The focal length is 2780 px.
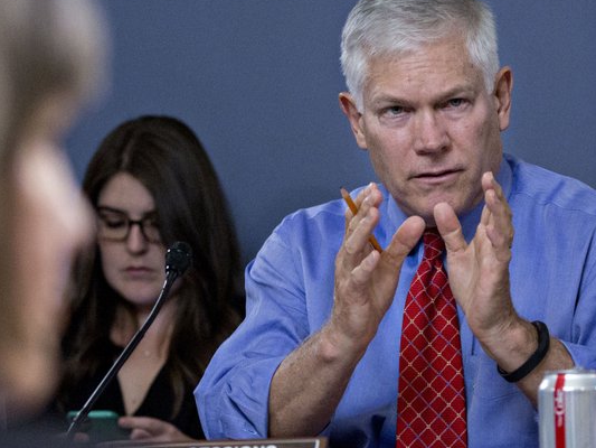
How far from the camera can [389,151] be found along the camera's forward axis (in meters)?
4.82

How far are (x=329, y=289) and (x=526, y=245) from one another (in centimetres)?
35

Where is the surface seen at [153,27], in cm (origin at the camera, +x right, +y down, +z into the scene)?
(-33, -45, 640)

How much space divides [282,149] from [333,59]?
9.2 inches

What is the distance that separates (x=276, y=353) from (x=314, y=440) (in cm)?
164

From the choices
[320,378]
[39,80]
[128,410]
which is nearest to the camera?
[39,80]

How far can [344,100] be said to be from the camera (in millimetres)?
5183

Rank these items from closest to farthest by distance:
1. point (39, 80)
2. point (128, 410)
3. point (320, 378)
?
point (39, 80) → point (320, 378) → point (128, 410)

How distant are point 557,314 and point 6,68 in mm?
3414

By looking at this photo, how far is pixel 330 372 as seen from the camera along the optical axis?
4277 mm

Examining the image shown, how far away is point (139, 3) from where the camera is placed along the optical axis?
6.41 m

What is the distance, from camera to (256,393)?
4.47 m

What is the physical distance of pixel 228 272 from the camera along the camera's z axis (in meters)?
6.11

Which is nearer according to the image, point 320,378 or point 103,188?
point 320,378

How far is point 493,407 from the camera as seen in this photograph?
4455 mm

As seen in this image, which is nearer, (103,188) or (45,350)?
(45,350)

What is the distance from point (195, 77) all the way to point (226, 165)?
213mm

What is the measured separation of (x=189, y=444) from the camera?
3.17 metres

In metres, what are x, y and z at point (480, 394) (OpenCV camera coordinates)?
(0.29, 0.27, 4.47)

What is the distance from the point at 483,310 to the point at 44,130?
2892mm

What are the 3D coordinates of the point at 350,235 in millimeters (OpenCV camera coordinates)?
(82, 18, 4359)

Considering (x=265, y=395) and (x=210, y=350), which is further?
(x=210, y=350)

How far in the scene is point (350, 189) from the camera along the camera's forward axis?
631 cm
